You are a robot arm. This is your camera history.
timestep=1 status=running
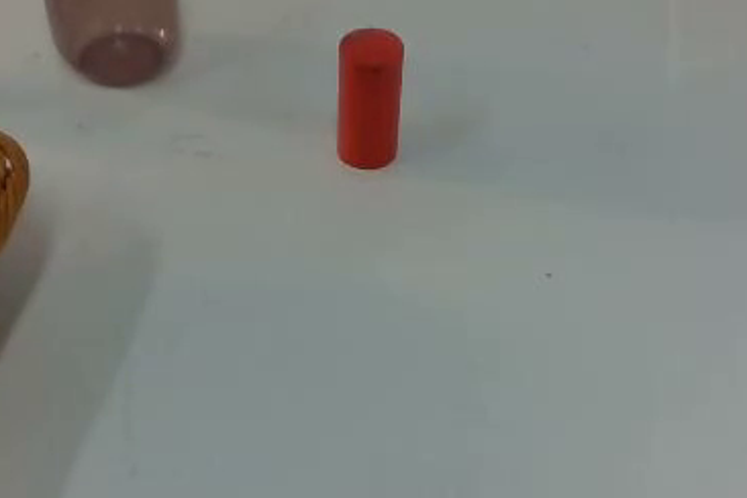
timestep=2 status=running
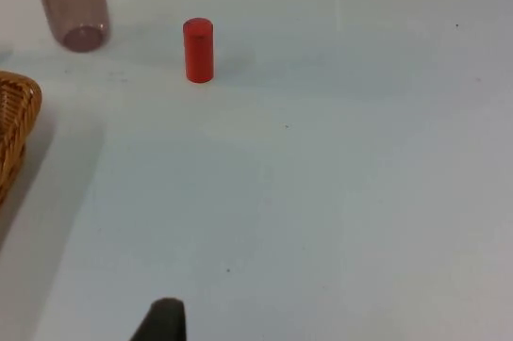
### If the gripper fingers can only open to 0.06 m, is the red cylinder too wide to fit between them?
no

